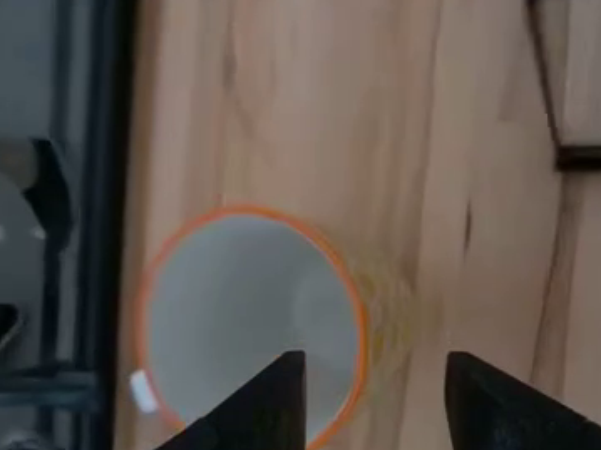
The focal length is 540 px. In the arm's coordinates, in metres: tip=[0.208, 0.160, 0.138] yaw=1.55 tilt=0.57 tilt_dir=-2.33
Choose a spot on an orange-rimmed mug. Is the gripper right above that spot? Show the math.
Orange-rimmed mug: pixel (241, 320)
Spot straight below the gripper: (501, 335)
Error right in the image ≈ -0.080 m
Error up in the image ≈ 0.008 m
Image right, in the arm's axes = (cos(yaw), sin(yaw)) = (cos(1.55), sin(1.55)) = (0.021, 1.000)
Image up, in the arm's axes = (-sin(yaw), cos(yaw)) = (-1.000, 0.021)
Move = error right × image right + error up × image up = -0.080 × (0.021, 1.000) + 0.008 × (-1.000, 0.021) = (-0.010, -0.080) m
Target = tip + move = (0.208, 0.160) + (-0.010, -0.080) = (0.198, 0.080) m
Distance to move = √((-0.010)² + (-0.080)²) = 0.081 m
Lined up (within 0.02 m)? 0.081 ≥ 0.02, so no
